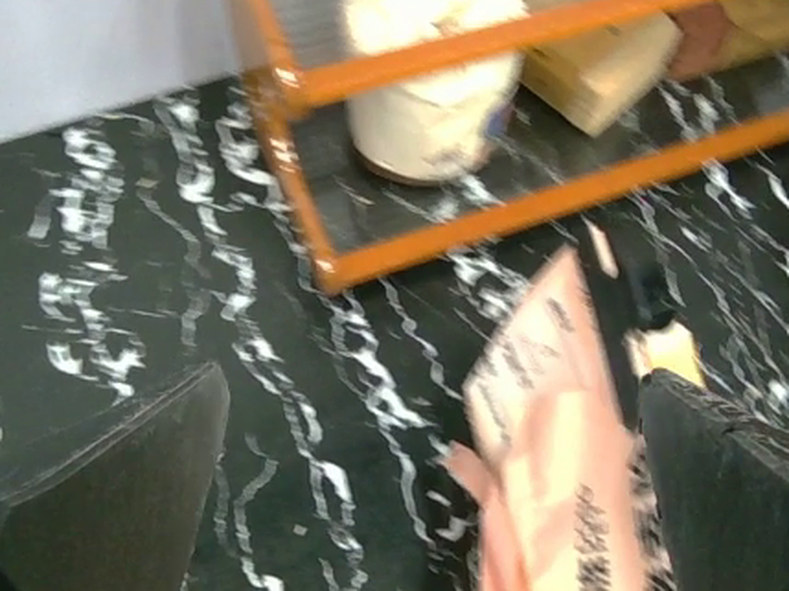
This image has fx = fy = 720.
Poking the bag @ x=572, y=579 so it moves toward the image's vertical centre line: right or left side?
right
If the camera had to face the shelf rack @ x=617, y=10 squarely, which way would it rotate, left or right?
right
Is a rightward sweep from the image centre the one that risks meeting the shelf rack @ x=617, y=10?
yes
